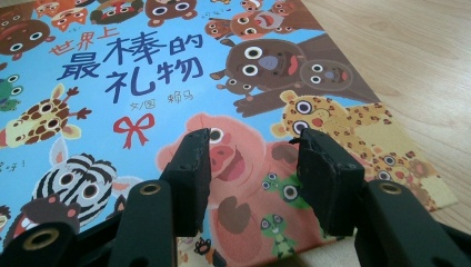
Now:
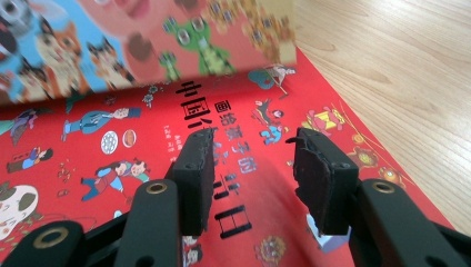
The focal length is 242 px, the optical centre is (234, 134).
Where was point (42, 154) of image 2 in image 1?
out of view
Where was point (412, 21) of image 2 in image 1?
out of view
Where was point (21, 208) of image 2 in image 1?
out of view
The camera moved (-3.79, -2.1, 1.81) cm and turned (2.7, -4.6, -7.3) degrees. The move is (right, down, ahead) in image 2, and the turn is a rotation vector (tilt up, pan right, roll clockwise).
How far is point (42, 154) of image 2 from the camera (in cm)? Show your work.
Match in image 1: out of view, so can't triangulate
Estimated depth ≈ 14.4 cm
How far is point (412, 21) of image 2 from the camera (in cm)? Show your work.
Match in image 1: out of view, so can't triangulate
Estimated depth ≈ 21.7 cm
